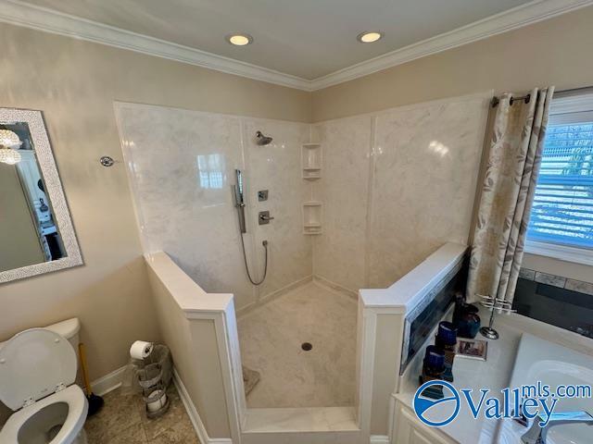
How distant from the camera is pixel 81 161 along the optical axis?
1.52 metres

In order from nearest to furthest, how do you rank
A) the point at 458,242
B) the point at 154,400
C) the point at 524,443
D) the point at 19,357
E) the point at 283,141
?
the point at 524,443 < the point at 19,357 < the point at 154,400 < the point at 458,242 < the point at 283,141

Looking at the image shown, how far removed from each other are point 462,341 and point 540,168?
129 centimetres

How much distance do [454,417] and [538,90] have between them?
6.24 ft

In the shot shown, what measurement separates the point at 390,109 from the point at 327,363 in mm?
2336

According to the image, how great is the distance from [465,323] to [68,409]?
2.60m

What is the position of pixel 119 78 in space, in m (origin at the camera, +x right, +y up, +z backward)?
(-1.22, 0.99, -1.59)

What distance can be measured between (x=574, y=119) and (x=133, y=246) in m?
3.07

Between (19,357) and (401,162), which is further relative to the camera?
(401,162)

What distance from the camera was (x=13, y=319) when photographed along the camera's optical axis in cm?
142

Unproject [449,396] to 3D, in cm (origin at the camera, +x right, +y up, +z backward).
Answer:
(84, -95, -126)

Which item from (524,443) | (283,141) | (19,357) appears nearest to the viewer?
(524,443)

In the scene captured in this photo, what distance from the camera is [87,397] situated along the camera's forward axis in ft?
5.47

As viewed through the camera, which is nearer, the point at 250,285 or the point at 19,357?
the point at 19,357

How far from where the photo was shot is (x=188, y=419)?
1.59 metres

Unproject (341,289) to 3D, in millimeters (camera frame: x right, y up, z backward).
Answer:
(578, -864, -2965)

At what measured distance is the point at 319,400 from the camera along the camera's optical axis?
1669 millimetres

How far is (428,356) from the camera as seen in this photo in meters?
1.33

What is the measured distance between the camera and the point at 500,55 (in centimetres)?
154

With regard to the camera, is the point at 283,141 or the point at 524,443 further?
the point at 283,141

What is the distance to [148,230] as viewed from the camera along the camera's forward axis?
1.84 metres

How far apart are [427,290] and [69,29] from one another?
8.66 ft

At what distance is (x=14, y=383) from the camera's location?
1.29m
